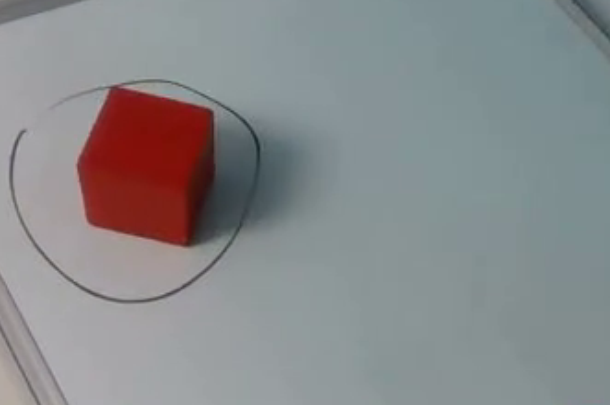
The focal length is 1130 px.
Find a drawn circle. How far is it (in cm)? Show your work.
Location: (117, 267)
Endpoints: (10, 191), (255, 191)
Apparent size = 255 - 10 = 245 px
True size ≈ 11.8 cm
Depth = focal length * true size / apparent size = 1130 * 11.8 / 245 = 54.4 cm
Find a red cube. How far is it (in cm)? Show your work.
Location: (146, 161)
Endpoints: (129, 234), (163, 98)
Apparent size = sqrt((163 - 129)^2 + (234 - 98)^2) = 140 px
True size ≈ 6.8 cm
Depth = focal length * true size / apparent size = 1130 * 6.8 / 140 = 54.9 cm
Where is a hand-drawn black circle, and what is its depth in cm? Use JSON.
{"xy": [85, 289], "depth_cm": 52.9}
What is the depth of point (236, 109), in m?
0.604
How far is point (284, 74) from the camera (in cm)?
62.5
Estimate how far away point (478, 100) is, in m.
0.635
